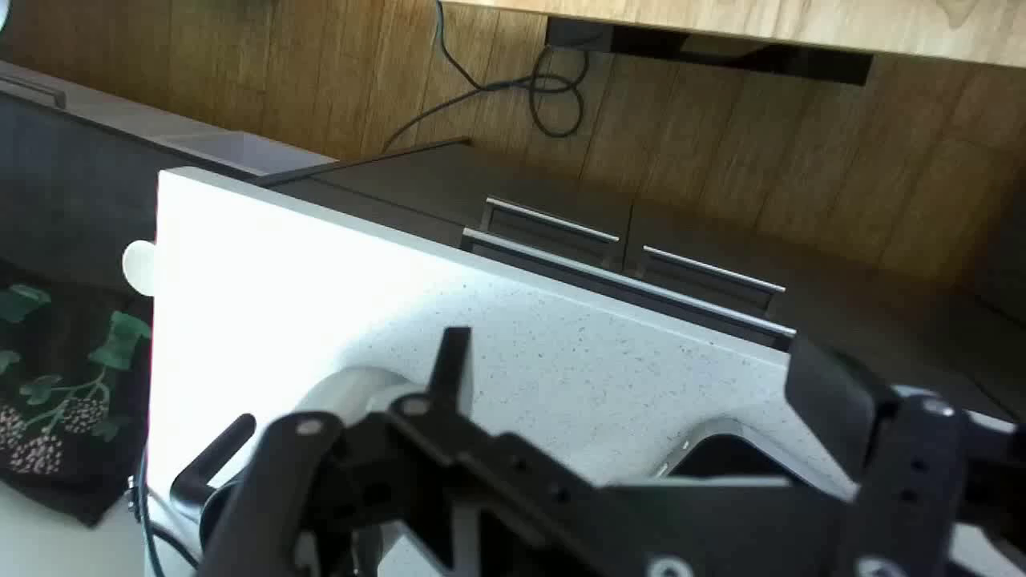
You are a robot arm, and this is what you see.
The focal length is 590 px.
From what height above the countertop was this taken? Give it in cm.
~47.7 cm
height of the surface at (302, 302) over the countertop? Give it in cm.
~0.0 cm
